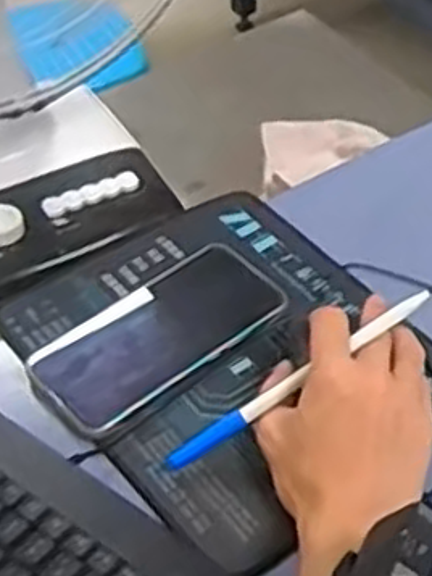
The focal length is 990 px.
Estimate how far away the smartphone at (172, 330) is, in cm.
62.4
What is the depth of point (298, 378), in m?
0.55
